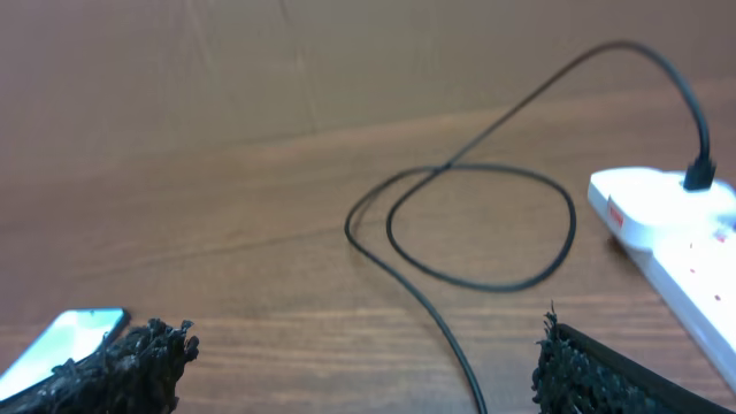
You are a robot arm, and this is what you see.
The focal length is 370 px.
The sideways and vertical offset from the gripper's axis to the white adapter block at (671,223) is 19.9 centimetres to the right and 4.0 centimetres down.
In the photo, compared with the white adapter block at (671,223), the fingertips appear lower.
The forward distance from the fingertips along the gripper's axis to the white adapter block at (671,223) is 14.4 centimetres.
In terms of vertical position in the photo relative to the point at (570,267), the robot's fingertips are further down.
